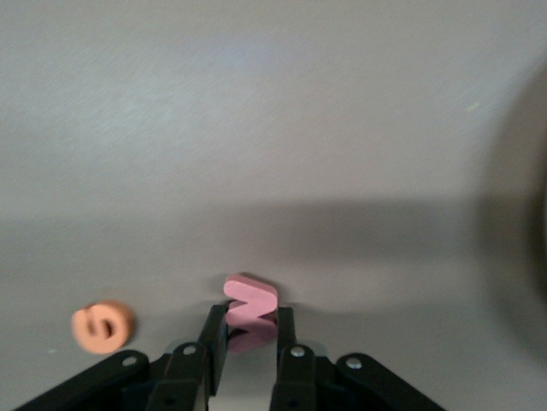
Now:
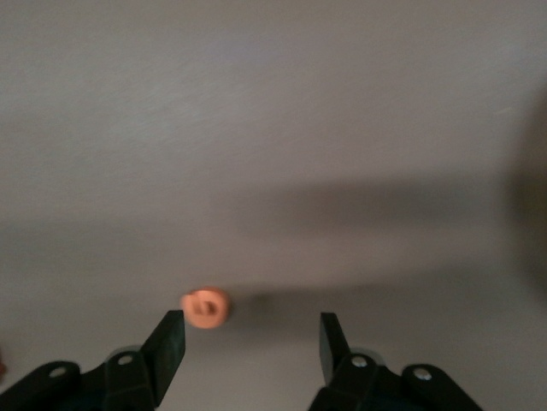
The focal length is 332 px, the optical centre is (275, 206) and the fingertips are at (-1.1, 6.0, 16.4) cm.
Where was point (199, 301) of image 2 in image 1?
[94, 319]
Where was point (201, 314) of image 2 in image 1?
[95, 335]
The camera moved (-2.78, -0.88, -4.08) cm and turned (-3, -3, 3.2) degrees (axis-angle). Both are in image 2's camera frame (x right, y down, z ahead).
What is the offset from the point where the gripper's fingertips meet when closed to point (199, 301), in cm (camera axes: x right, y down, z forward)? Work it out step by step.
In image 1: (94, 319)
Lens distortion: small
With the camera's turn undone = (94, 319) rotated by (3, 3, -3.2) degrees = (124, 306)
Shift in x = 124 - 199 = -75 px
Pixels from centre = 124 - 275 = -151 px
Depth = (focal length * move right - pixels from centre * move ahead) / shift = (332 * (-2.78) - (-151) * (-4.08)) / (-75) = (-922.96 - 616.08) / (-75) = -1539.04 / (-75) = 20.5 cm
Right of the camera = (x - centre x) * depth / focal length = (199 - 275) * 20.5 / 332 = -4.7 cm
Down from the camera = (y - centre y) * depth / focal length = (301 - 206) * 20.5 / 332 = 5.9 cm
From the fingertips = (right, down, depth) - fingertips = (-4.7, 5.9, 20.5) - (-1.1, 6.0, 16.4) = (-3.6, -0.1, 4.1) cm
Between the fingers? no
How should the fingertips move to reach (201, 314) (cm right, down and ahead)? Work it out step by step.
In image 1: (95, 335)
Lens distortion: small
With the camera's turn undone = (95, 335) rotated by (3, 3, -3.2) degrees = (127, 321)
Shift in x = 127 - 201 = -74 px
Pixels from centre = 127 - 275 = -148 px
Depth = (focal length * move right - pixels from centre * move ahead) / shift = (332 * (-2.78) - (-148) * (-4.08)) / (-74) = (-922.96 - 603.84) / (-74) = -1526.8 / (-74) = 20.6 cm
Right of the camera = (x - centre x) * depth / focal length = (201 - 275) * 20.6 / 332 = -4.6 cm
Down from the camera = (y - centre y) * depth / focal length = (314 - 206) * 20.6 / 332 = 6.7 cm
From the fingertips = (right, down, depth) - fingertips = (-4.6, 6.7, 20.6) - (-1.1, 6.0, 16.4) = (-3.5, 0.7, 4.2) cm
Between the fingers? no
